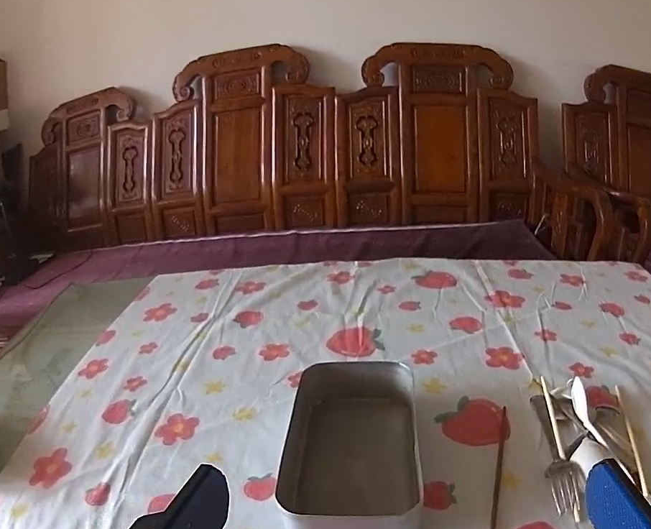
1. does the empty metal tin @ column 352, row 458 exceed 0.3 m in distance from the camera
yes
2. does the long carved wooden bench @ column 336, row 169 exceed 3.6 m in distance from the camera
no
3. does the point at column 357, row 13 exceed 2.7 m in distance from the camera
no
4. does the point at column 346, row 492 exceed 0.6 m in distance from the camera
no
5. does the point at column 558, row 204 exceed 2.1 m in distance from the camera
no
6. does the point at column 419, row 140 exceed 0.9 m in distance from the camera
yes
